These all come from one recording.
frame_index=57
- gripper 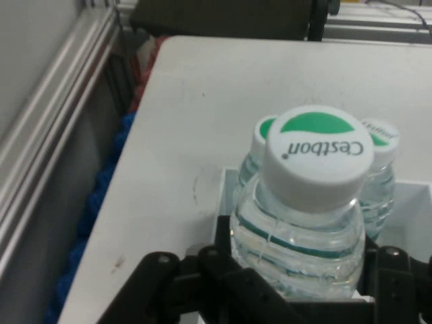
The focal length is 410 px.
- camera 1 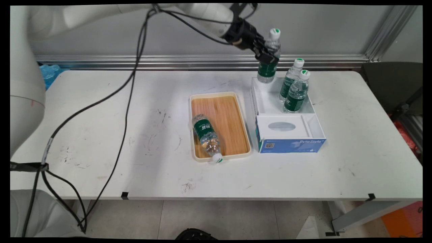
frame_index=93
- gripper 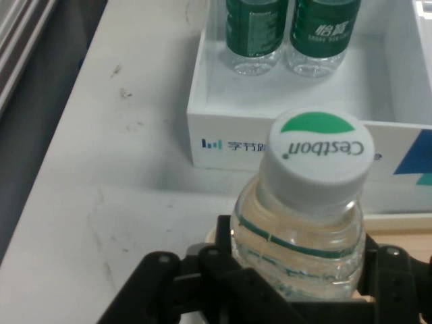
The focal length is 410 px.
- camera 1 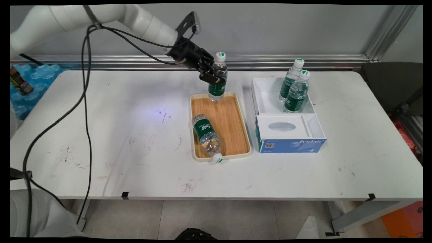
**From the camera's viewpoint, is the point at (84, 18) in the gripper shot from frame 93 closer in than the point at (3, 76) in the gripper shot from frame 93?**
no

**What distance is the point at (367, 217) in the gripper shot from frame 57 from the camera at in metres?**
0.309 m

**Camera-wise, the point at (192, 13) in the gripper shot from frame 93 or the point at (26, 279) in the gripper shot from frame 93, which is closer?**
the point at (26, 279) in the gripper shot from frame 93

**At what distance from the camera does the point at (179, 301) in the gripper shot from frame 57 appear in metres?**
0.131 m

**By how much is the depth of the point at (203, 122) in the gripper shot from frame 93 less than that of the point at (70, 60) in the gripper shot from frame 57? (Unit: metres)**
0.392 m

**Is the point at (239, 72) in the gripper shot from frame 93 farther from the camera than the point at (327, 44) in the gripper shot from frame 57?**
no

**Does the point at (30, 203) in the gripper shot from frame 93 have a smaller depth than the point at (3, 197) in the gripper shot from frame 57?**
yes

